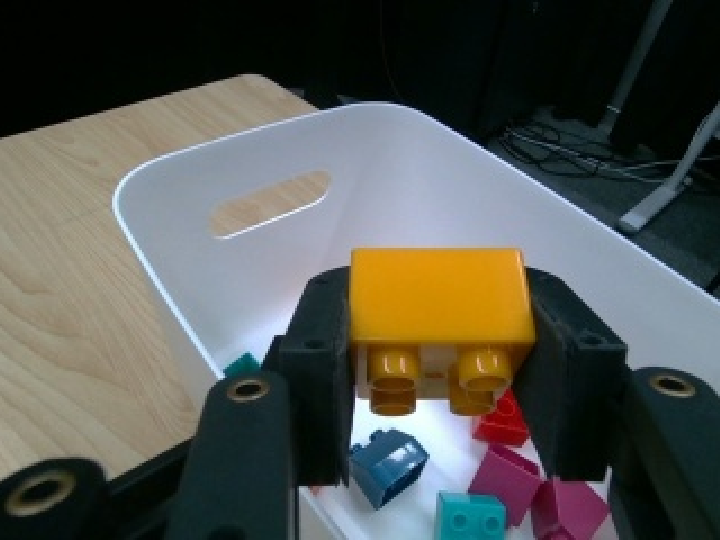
distant one of the spot at column 167, row 129, the spot at column 138, row 201 - the spot at column 167, row 129
camera depth of the spot at column 475, row 32 - 138.7 cm
the spot at column 475, row 32 → the spot at column 241, row 259 length - 134.4 cm
